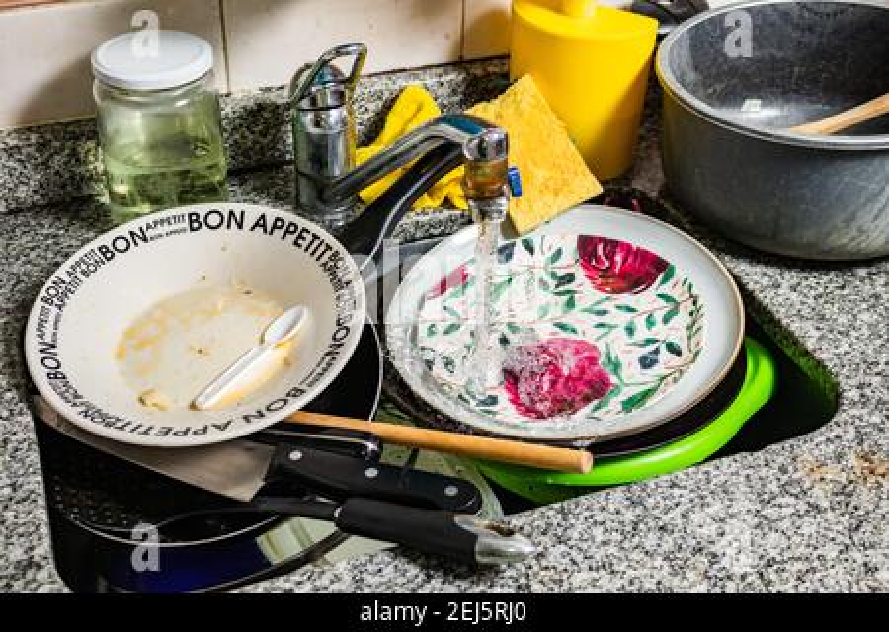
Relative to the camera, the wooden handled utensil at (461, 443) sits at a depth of 1.2m.
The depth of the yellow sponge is 1.4m.
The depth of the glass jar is 1.3m.
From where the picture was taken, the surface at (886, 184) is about 1.3m away.
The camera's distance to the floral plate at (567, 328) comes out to 1.3m.
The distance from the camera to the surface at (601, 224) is 1.4m.
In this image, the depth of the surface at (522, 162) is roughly 1.4m.
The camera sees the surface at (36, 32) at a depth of 1.3m.
